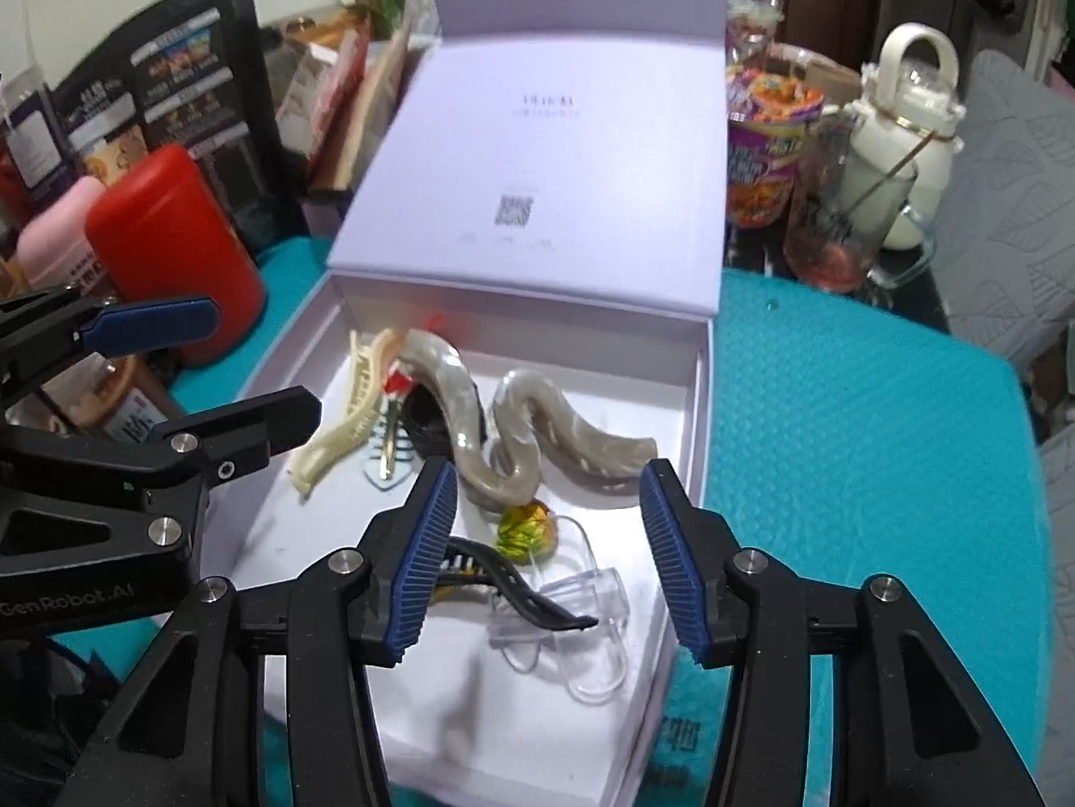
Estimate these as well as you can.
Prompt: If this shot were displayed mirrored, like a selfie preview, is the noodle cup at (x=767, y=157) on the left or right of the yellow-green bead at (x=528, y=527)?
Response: Left.

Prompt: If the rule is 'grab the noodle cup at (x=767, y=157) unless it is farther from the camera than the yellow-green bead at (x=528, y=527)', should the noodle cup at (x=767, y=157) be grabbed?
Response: No.

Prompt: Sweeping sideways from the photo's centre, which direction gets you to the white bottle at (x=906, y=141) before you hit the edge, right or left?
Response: Right.

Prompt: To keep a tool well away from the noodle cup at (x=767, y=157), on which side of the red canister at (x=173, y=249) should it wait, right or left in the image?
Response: Left.

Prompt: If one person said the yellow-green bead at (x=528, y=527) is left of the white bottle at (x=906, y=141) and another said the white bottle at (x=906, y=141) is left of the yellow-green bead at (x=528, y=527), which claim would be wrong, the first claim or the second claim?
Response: The second claim.

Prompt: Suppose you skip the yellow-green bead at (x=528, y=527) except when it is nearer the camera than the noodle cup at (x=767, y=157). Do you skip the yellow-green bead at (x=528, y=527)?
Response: No.

